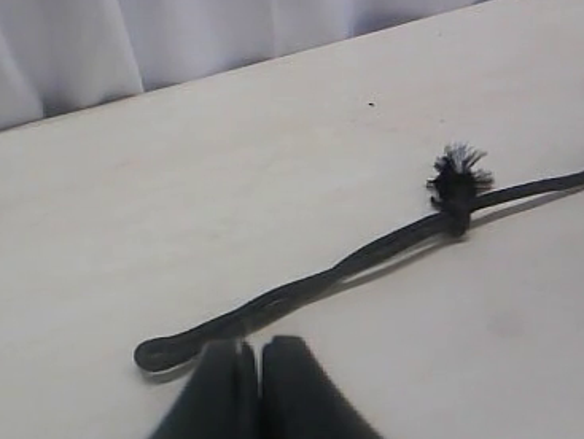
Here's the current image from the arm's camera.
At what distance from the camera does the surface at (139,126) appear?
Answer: Its depth is about 592 mm.
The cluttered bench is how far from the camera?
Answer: I can't find the cluttered bench in this picture.
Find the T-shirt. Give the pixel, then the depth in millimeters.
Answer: I can't see the T-shirt here.
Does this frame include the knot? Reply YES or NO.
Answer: YES
